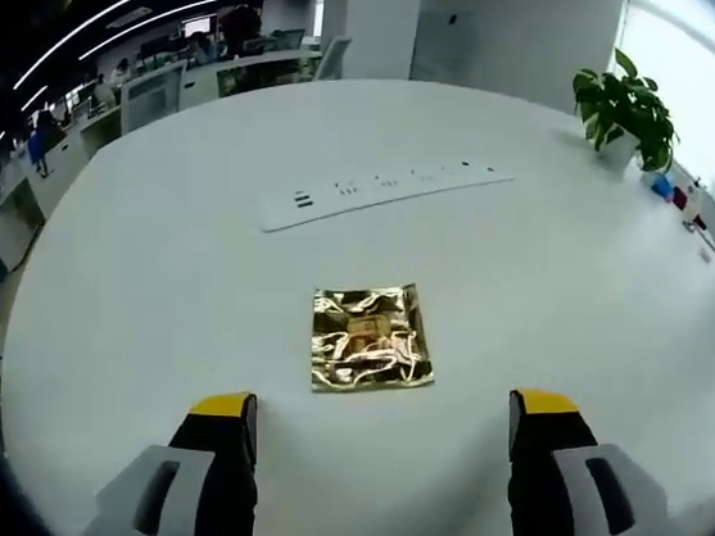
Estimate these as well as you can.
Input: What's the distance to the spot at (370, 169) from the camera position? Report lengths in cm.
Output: About 27.0 cm.
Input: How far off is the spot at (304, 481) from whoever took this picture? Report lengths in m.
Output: Somewhere near 0.096 m.
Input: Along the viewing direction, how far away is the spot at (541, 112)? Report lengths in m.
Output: I'd say 0.727 m.
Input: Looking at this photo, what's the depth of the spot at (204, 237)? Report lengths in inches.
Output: Estimated at 7.8 in.
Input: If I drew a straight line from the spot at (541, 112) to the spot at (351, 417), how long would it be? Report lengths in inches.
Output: About 44.6 in.
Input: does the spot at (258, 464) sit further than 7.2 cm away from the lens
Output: Yes.
